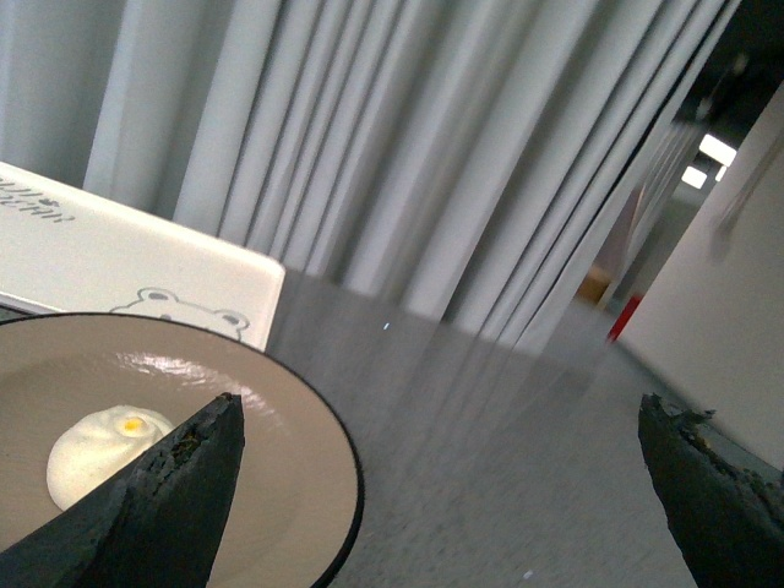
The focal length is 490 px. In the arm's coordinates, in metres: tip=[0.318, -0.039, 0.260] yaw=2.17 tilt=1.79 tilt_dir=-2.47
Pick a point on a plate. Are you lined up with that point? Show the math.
Plate: pixel (283, 429)
Where the gripper would land if it went straight down: below the picture
Offset right in the picture ≈ -0.036 m
Offset up in the picture ≈ 0.175 m
Picture right, in the arm's axes = (cos(yaw), sin(yaw)) = (cos(2.17), sin(2.17)) = (-0.564, 0.826)
Picture up, in the arm's axes = (-sin(yaw), cos(yaw)) = (-0.826, -0.564)
Move = offset right * picture right + offset up * picture up = -0.036 * (-0.564, 0.826) + 0.175 * (-0.826, -0.564) = (-0.124, -0.128) m
New position = tip + move = (0.318, -0.039) + (-0.124, -0.128) = (0.194, -0.167) m
Distance to move = sqrt((-0.124)^2 + (-0.128)^2) = 0.178 m
Lined up (within 0.02 m)? 0.178 >= 0.02, so no
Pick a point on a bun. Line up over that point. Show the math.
Bun: pixel (102, 450)
Where the gripper would land if it went straight down: below the picture
Offset right in the picture ≈ -0.104 m
Offset up in the picture ≈ 0.091 m
Picture right, in the arm's axes = (cos(yaw), sin(yaw)) = (cos(2.17), sin(2.17)) = (-0.564, 0.826)
Picture up, in the arm's axes = (-sin(yaw), cos(yaw)) = (-0.826, -0.564)
Move = offset right * picture right + offset up * picture up = -0.104 * (-0.564, 0.826) + 0.091 * (-0.826, -0.564) = (-0.017, -0.137) m
New position = tip + move = (0.318, -0.039) + (-0.017, -0.137) = (0.301, -0.176) m
Distance to move = sqrt((-0.017)^2 + (-0.137)^2) = 0.138 m
Lined up before moving (within 0.02 m)? 0.138 >= 0.02, so no
